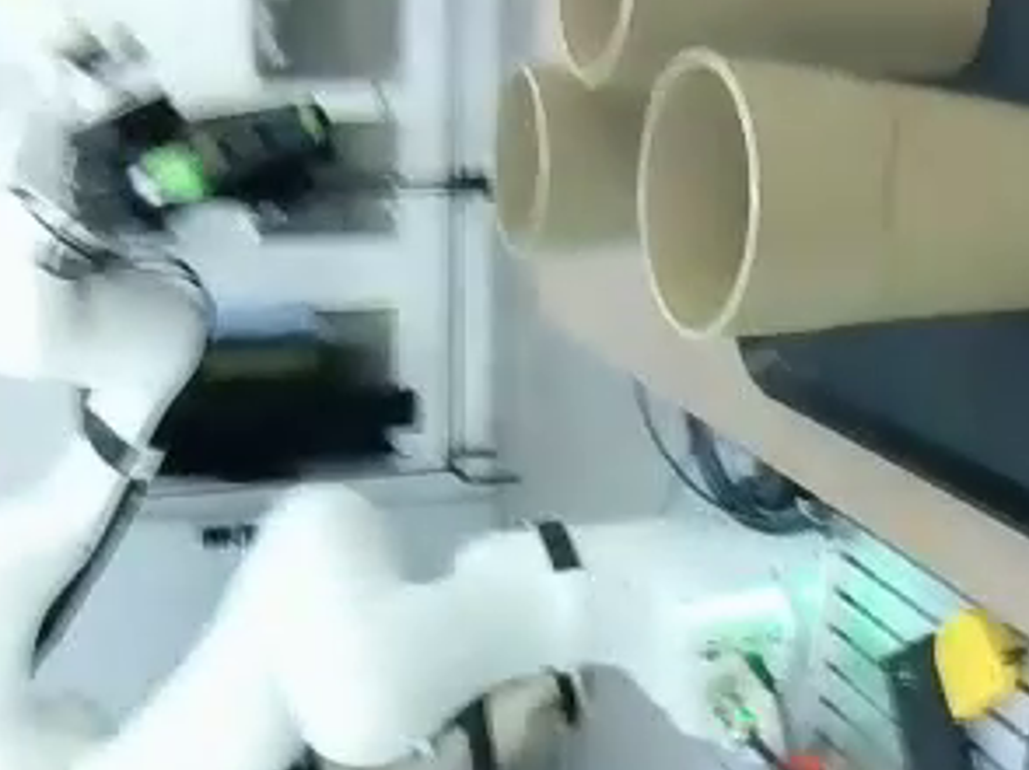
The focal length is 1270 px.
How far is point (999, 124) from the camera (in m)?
0.38
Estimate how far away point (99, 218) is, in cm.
81.3
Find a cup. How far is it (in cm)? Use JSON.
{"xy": [813, 201], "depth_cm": 34.2}
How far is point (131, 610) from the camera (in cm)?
415.2
